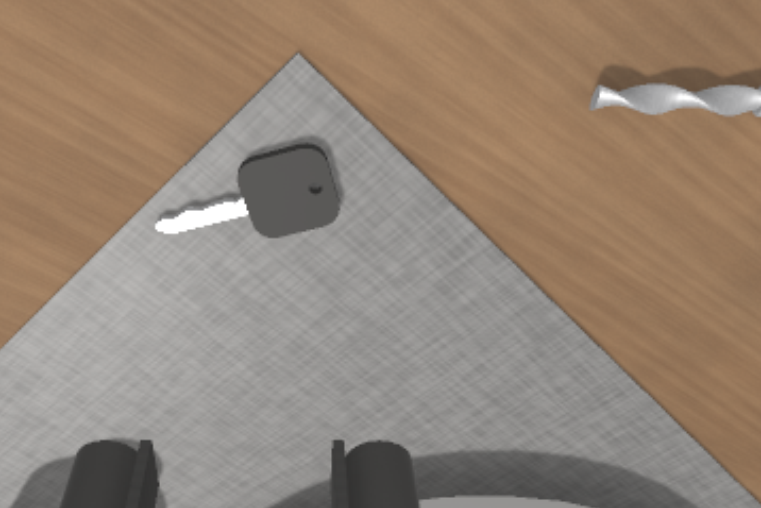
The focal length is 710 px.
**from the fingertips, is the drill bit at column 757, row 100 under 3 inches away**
no

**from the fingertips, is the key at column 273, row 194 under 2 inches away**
no

